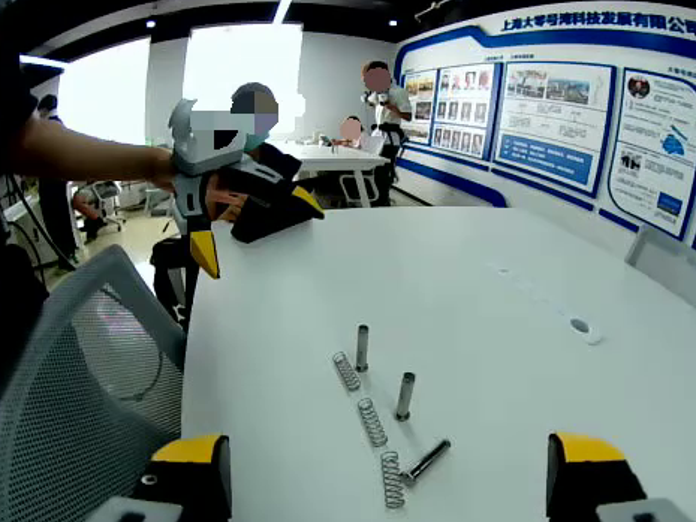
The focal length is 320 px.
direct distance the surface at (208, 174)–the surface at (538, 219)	116.7 centimetres.
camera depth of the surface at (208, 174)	32.4 centimetres.
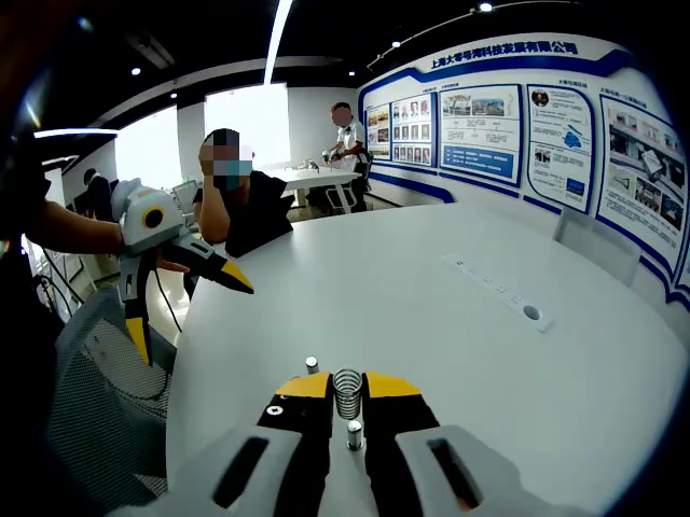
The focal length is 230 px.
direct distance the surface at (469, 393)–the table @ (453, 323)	12.8 centimetres.
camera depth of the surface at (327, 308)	37.2 centimetres.
